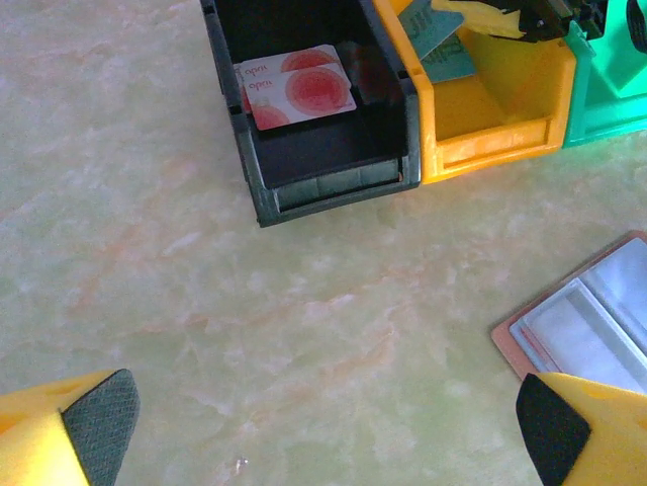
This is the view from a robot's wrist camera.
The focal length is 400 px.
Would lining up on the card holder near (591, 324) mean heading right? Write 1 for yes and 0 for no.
1

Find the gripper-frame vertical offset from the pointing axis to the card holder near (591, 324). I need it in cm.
11.0 centimetres down.

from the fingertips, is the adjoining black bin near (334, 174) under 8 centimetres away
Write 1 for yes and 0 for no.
0

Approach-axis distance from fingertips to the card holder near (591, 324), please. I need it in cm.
14.6 centimetres.

